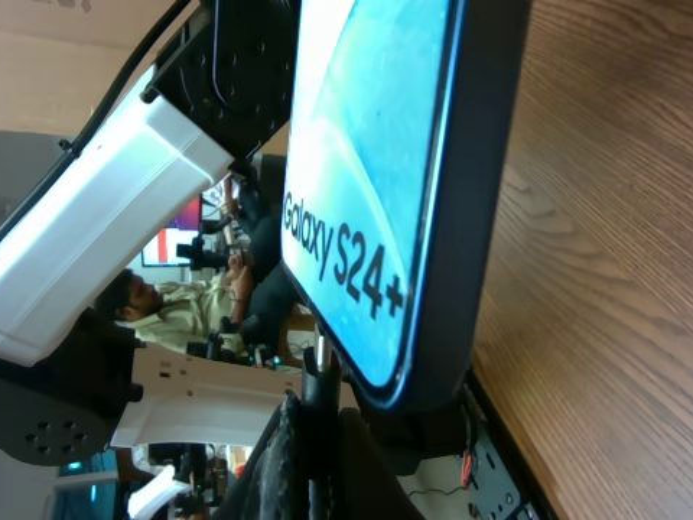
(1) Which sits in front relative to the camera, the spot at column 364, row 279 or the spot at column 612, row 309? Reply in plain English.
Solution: Comparing the spot at column 364, row 279 and the spot at column 612, row 309, the smaller distance from the camera belongs to the spot at column 364, row 279.
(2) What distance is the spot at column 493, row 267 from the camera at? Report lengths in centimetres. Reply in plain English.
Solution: The distance between the lens and the spot at column 493, row 267 is 49.1 cm.
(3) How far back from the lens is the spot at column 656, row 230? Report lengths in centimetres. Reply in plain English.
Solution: The spot at column 656, row 230 appears at a camera distance of 32.7 cm.
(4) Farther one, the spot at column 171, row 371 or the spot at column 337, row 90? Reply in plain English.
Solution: Measured from the camera, the farther of the spot at column 171, row 371 and the spot at column 337, row 90 is the spot at column 171, row 371.
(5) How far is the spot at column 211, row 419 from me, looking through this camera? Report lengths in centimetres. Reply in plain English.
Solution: In camera coordinates, the spot at column 211, row 419 has a depth of 36.0 cm.
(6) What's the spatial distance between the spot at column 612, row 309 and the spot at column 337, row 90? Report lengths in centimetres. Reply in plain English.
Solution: Measured point to point, the spot at column 612, row 309 and the spot at column 337, row 90 are 35.2 cm apart.
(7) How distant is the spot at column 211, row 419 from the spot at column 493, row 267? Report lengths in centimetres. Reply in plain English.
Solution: From the spot at column 493, row 267 to the spot at column 211, row 419 it is 31.0 cm.
